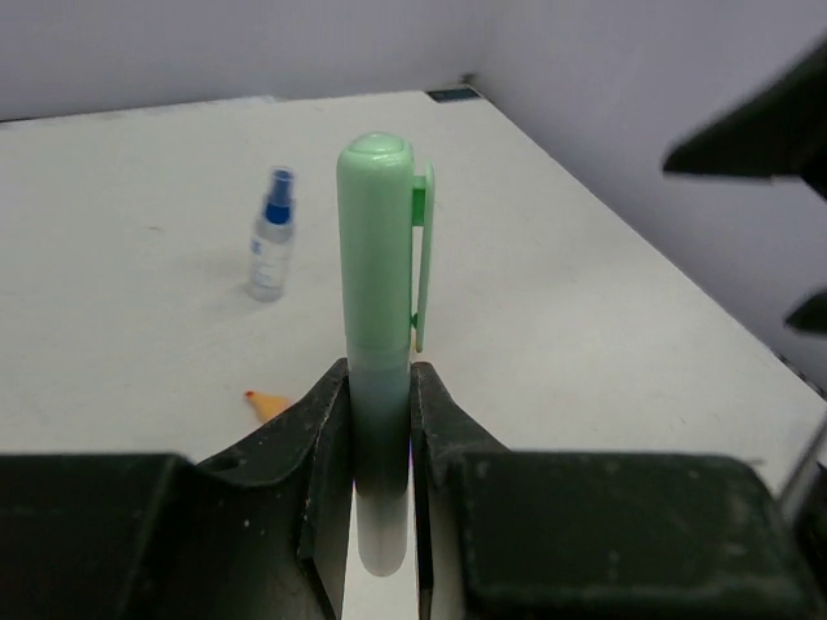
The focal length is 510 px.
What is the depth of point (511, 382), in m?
0.484
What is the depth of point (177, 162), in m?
0.528
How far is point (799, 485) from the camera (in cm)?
51.3
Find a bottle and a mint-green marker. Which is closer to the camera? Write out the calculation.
Bottle: pixel (272, 246), depth: about 40.4 cm
Mint-green marker: pixel (385, 200), depth: about 9.2 cm
Compare the depths: 9.2 < 40.4
Closer: mint-green marker
